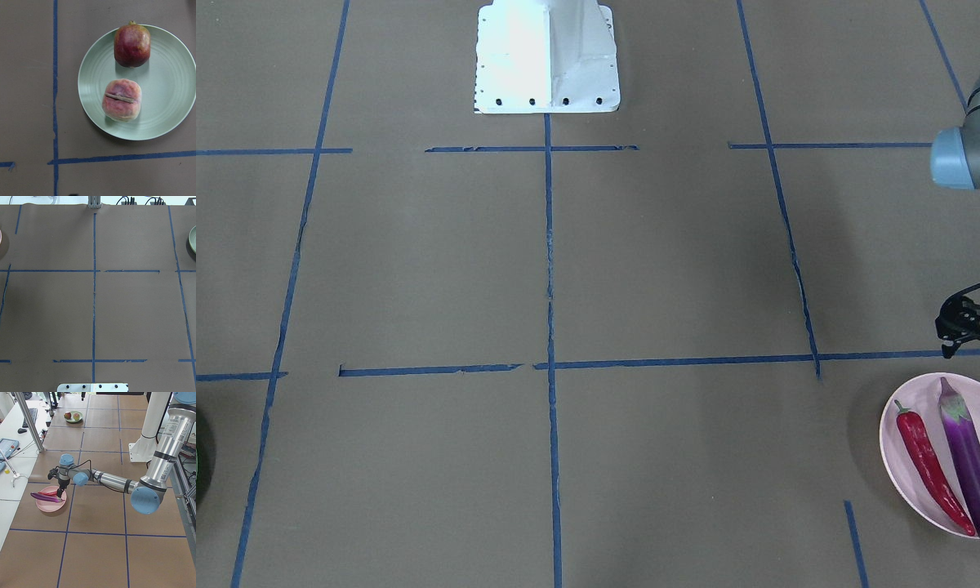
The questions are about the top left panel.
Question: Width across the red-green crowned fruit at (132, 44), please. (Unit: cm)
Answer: 6.6

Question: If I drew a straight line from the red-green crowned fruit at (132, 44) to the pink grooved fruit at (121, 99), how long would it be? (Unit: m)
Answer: 0.097

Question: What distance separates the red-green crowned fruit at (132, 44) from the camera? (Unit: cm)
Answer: 32.5

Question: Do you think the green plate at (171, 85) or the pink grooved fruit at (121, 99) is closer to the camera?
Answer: pink grooved fruit

